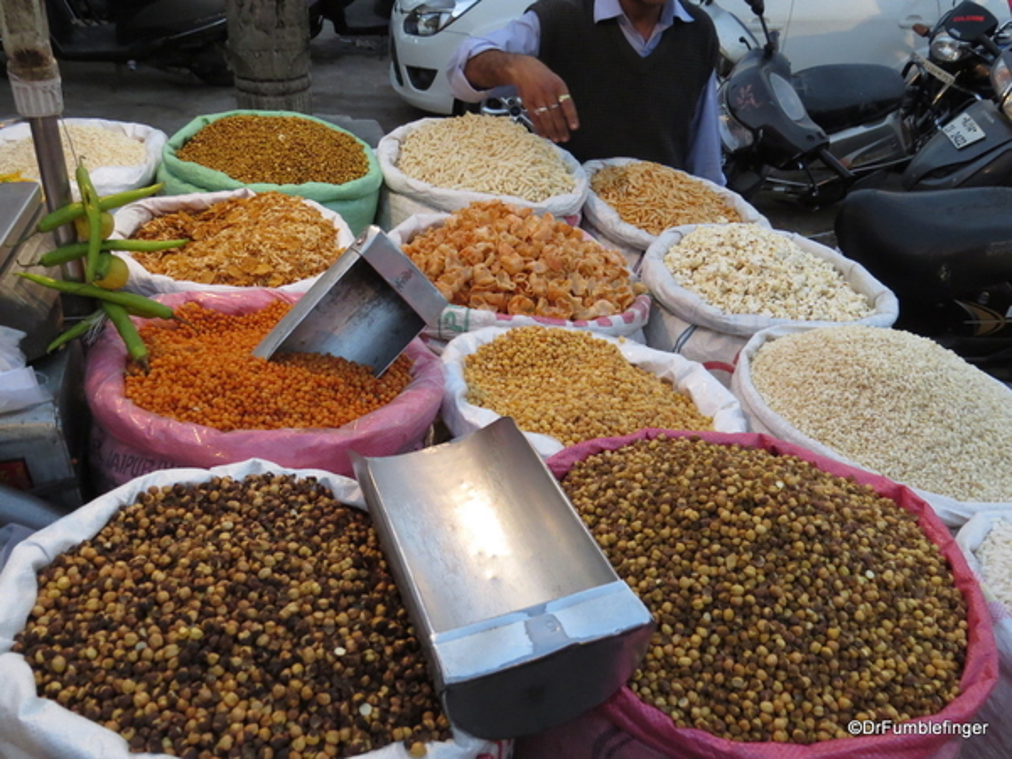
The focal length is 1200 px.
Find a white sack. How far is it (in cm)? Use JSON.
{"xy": [633, 351], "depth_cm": 142.1}
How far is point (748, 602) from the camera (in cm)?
98.6
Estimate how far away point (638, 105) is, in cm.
185.4
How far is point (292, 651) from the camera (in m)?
0.922
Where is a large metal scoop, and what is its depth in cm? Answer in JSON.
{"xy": [503, 582], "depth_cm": 94.3}
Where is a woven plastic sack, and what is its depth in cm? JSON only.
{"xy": [209, 446], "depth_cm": 109.1}
